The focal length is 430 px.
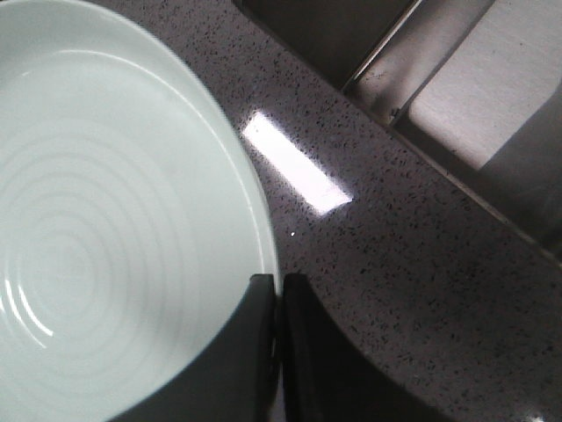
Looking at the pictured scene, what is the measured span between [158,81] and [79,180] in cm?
4.7

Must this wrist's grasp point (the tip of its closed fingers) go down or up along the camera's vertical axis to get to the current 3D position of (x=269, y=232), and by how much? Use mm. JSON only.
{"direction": "up", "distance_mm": 19}

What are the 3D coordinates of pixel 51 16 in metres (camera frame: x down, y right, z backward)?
(-0.060, -0.076, -0.144)

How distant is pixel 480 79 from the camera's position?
0.431m

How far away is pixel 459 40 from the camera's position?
17.63 inches

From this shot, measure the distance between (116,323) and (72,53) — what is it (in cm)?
9.7

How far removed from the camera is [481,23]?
0.439 meters

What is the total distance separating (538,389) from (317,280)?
122 millimetres

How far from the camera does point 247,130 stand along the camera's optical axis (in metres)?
0.314

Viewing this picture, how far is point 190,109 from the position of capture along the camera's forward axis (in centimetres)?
14.7

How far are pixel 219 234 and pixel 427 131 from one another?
1.180ft

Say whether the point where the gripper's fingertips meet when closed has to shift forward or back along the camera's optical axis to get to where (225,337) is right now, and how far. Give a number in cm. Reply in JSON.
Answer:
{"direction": "back", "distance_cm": 3.7}

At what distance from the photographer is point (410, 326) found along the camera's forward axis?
235 millimetres

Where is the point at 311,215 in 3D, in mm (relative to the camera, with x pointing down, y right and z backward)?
(12, 20, -275)

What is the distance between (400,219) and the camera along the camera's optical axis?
24.7 centimetres

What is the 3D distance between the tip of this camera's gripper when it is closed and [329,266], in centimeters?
14.6

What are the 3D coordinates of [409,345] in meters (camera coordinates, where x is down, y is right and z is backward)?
(0.079, 0.069, -0.234)

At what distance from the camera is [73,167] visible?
15.8 centimetres

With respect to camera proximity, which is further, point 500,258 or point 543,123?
point 543,123

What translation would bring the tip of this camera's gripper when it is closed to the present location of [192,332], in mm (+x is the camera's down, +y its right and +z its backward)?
(15, -29, -25)

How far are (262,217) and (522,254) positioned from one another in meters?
0.149

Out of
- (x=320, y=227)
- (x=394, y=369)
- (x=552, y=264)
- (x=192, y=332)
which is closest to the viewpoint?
(x=192, y=332)

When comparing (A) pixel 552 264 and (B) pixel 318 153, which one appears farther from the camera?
(B) pixel 318 153

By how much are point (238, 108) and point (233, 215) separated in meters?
0.195

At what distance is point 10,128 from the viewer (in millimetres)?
164

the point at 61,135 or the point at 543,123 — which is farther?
the point at 543,123

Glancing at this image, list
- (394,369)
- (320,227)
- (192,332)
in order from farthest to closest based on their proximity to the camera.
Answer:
(320,227) → (394,369) → (192,332)
